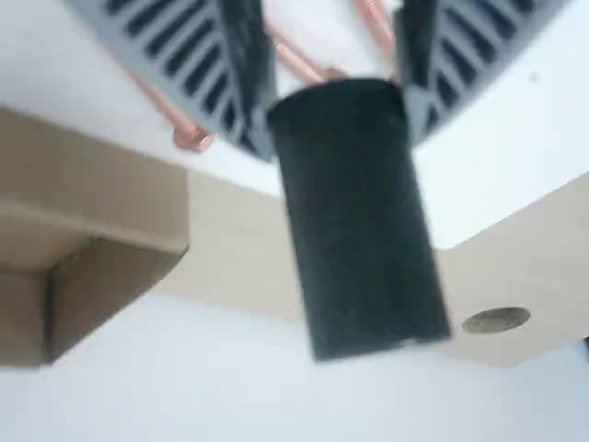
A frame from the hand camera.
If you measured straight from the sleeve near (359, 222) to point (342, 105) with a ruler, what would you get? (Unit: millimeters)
27 millimeters
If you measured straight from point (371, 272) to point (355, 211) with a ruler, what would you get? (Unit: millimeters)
14 millimeters
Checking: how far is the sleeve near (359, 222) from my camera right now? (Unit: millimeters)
92 millimeters
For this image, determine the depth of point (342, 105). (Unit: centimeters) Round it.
9 centimeters
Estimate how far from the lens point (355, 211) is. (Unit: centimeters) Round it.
9 centimeters
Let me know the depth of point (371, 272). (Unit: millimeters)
90 millimeters
